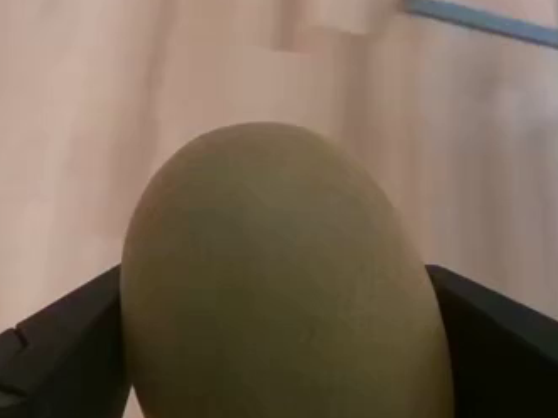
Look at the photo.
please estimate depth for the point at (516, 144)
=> That's 387 mm.
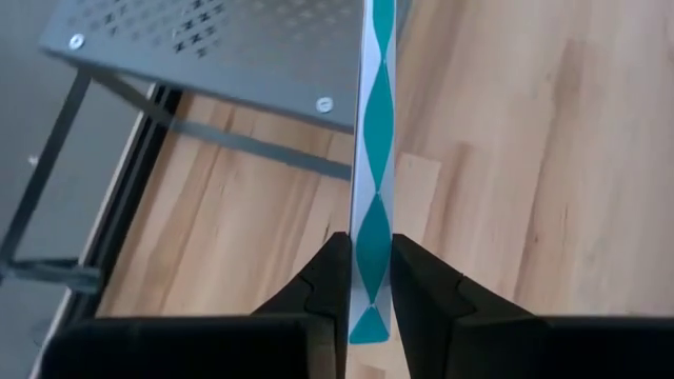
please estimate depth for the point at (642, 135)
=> That's 326 mm.
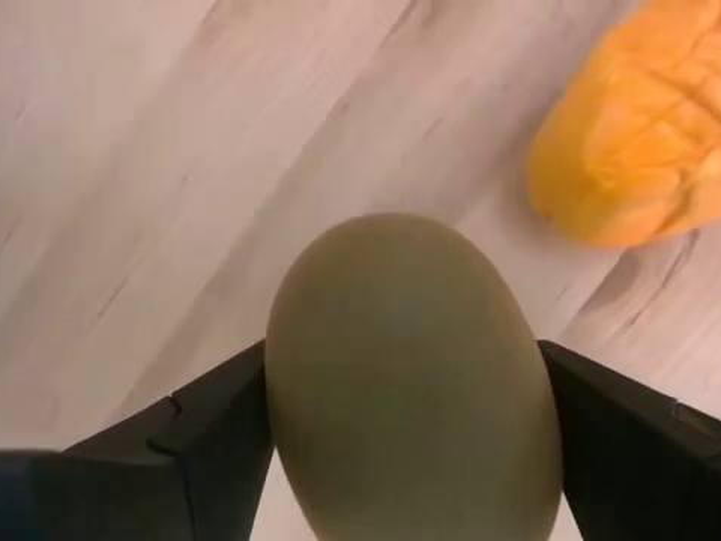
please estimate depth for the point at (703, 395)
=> That's 136 mm.
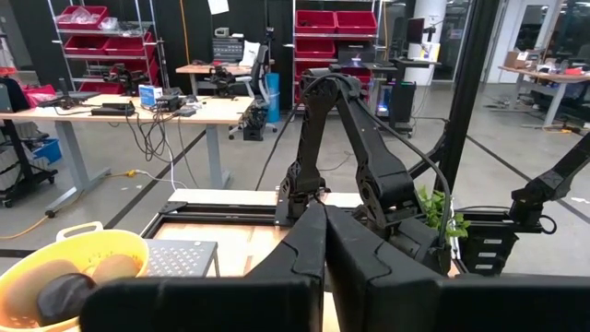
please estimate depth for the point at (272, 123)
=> That's 4400 mm.
